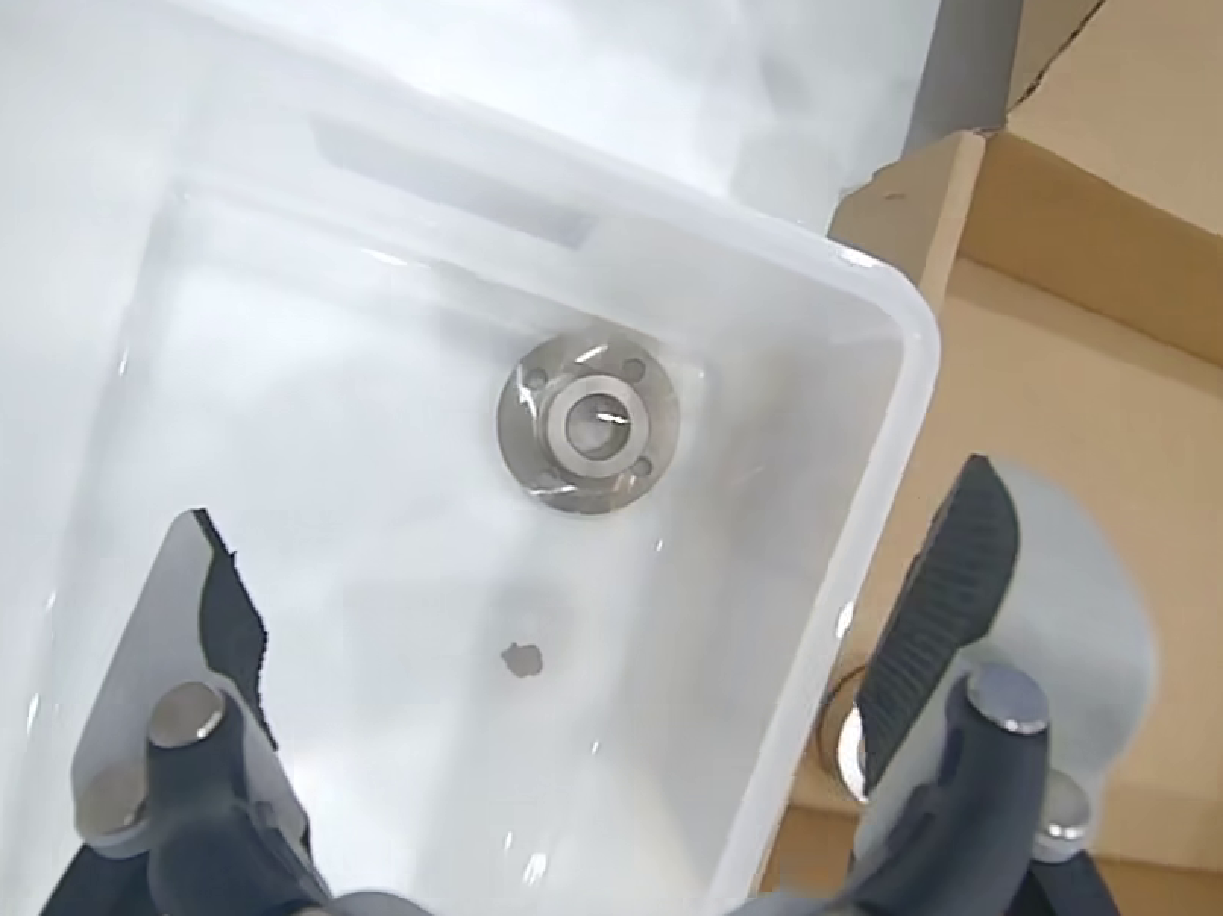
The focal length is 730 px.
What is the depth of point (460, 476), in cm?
23.1
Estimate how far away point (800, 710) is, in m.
0.166
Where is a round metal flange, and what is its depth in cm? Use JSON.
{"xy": [591, 417], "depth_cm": 23.5}
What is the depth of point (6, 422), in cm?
20.6
